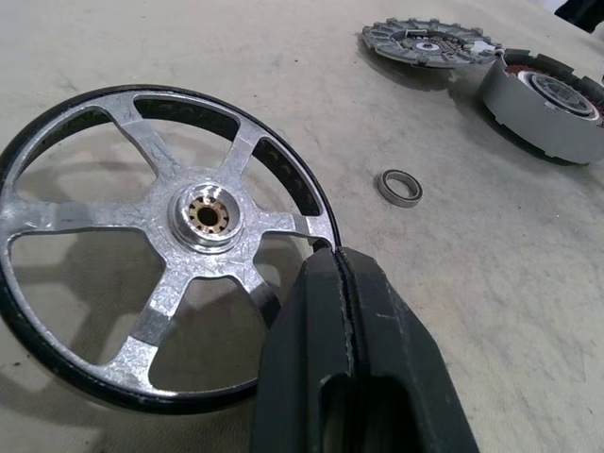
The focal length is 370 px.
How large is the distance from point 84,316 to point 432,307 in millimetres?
106

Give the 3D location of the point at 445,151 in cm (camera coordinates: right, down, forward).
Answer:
(7.5, -4.0, 19.4)

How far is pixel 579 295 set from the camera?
6.04 inches

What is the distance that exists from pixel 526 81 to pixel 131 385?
250 mm

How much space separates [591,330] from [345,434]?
0.441ft

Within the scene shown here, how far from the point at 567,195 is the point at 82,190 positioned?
0.762ft

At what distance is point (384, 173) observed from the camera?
0.525 feet

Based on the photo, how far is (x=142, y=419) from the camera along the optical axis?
84 millimetres

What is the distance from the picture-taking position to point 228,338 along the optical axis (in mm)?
101

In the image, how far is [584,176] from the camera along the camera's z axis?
0.222 m

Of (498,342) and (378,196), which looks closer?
(498,342)

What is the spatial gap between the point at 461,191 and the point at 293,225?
10.7 cm

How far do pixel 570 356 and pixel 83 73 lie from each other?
0.720ft

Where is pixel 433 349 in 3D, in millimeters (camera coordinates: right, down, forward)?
(23, 21, 64)

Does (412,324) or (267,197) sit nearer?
(412,324)

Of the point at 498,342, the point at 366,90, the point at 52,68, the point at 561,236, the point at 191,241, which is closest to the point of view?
the point at 191,241

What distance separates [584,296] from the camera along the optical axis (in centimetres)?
15.4

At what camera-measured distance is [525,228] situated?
0.172 m

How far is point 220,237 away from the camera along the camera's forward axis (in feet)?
0.296

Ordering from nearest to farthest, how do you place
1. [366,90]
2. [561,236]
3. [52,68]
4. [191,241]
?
1. [191,241]
2. [52,68]
3. [561,236]
4. [366,90]

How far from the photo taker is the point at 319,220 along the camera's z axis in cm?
10.8

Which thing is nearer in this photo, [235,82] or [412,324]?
[412,324]

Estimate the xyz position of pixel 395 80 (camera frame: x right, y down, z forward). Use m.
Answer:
(0.058, -0.092, 0.230)
